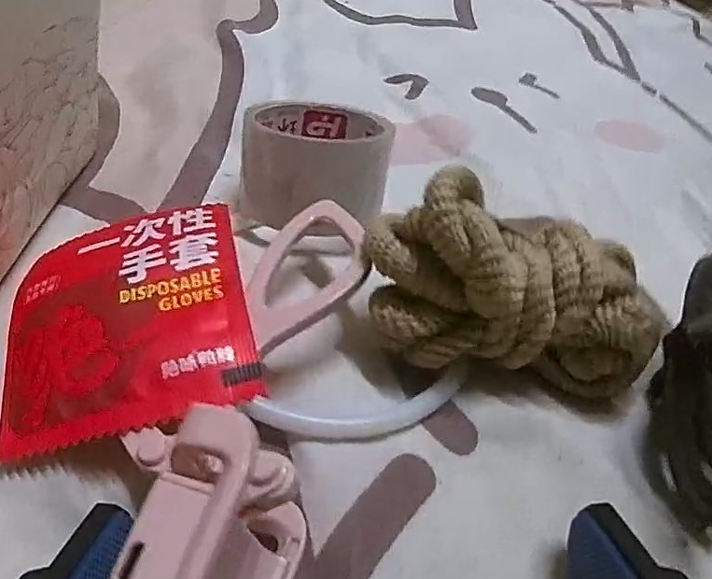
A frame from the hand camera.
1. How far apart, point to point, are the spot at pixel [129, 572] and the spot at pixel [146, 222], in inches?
The real-world distance between the spot at pixel [129, 572] and the spot at pixel [146, 222] is approximately 3 inches.
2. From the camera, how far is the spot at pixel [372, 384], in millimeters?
The spot at pixel [372, 384] sits 136 millimeters from the camera.
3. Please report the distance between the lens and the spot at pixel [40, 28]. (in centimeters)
Looking through the camera, the spot at pixel [40, 28] is about 12 centimeters away.
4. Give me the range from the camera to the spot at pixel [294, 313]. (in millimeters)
Looking through the camera, the spot at pixel [294, 313] is about 124 millimeters away.
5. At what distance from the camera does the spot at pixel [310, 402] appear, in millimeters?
The spot at pixel [310, 402] has a depth from the camera of 130 millimeters.
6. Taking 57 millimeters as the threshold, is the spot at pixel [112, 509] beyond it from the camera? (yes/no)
yes
